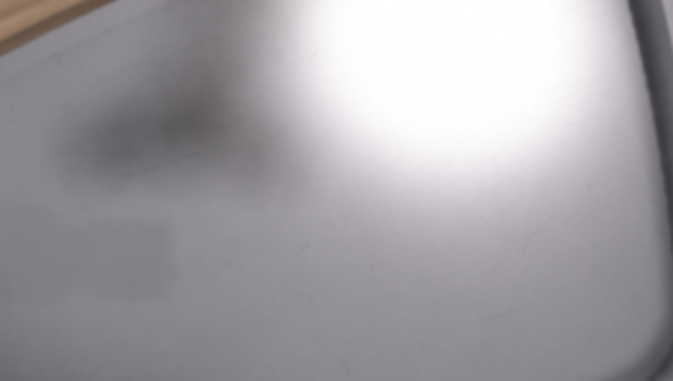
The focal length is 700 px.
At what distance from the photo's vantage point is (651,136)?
221 mm

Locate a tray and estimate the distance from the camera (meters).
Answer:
[280, 241], 0.211 meters

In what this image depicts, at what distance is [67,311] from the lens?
0.207 m

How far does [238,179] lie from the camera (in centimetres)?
20.3

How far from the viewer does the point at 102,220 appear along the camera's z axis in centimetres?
20.0

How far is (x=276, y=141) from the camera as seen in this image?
201 millimetres

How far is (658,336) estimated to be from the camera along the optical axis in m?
0.249

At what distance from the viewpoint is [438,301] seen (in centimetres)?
22.7
